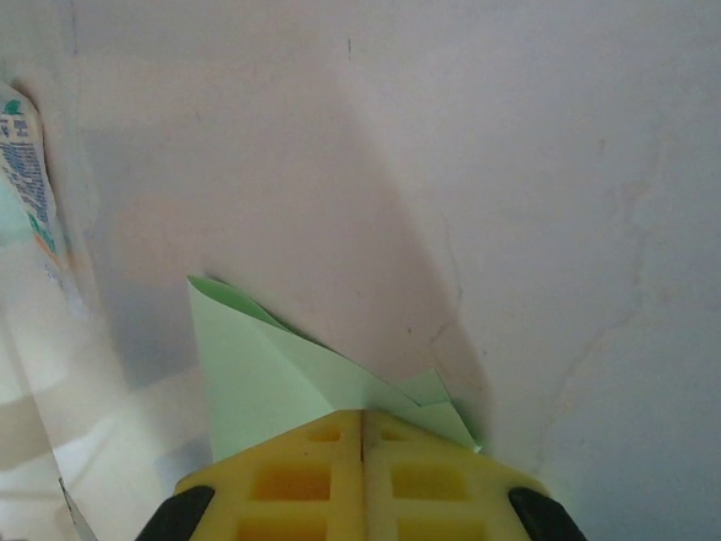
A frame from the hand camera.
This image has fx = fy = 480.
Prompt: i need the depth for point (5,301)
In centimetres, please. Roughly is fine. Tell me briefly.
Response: About 58 cm from the camera.

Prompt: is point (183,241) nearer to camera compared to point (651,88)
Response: No.

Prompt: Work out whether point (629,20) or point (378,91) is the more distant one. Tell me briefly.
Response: It's point (378,91).

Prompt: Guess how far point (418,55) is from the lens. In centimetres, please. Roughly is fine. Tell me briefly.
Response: I'd say 6 cm.

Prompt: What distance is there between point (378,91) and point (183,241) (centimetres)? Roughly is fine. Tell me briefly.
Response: Estimated: 9 cm.

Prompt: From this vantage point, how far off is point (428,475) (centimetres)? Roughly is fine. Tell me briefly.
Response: That's 7 cm.

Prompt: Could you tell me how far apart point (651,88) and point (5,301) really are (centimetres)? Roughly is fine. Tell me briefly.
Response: Approximately 70 cm.

